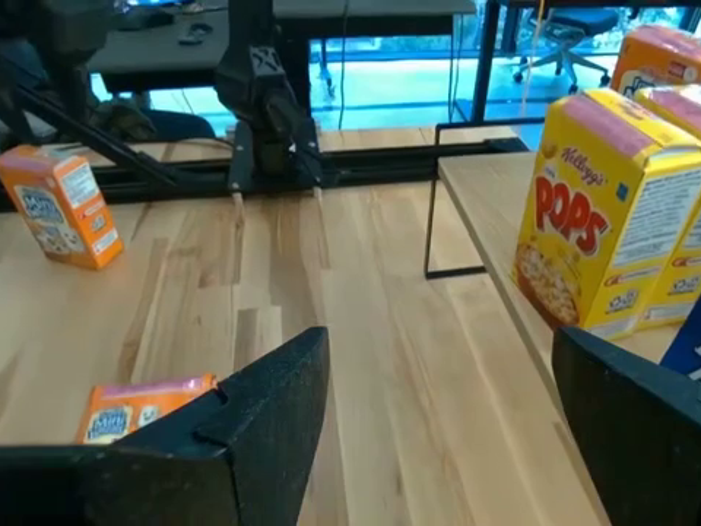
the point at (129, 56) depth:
938 millimeters
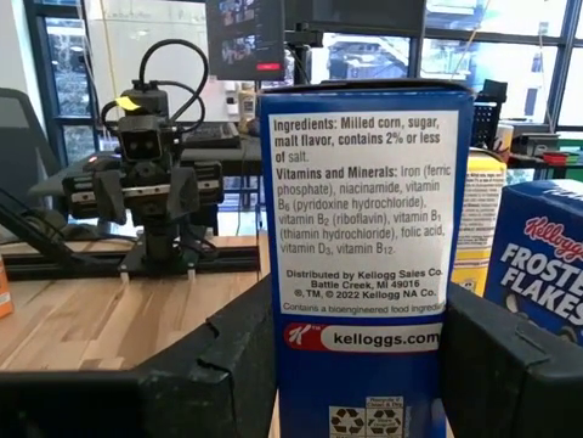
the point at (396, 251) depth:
77 millimeters
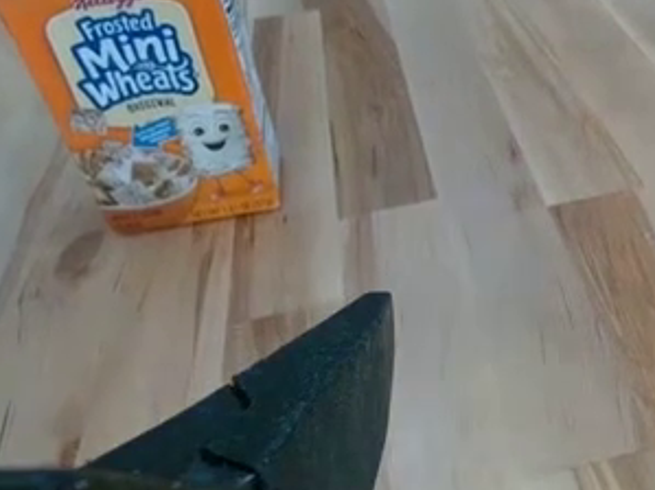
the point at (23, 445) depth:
262 millimeters
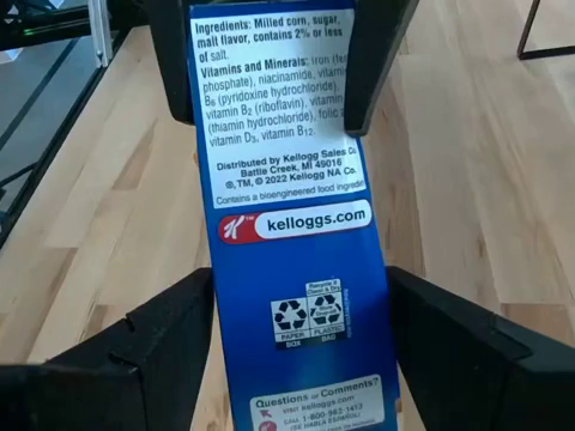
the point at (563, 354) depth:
62 millimeters
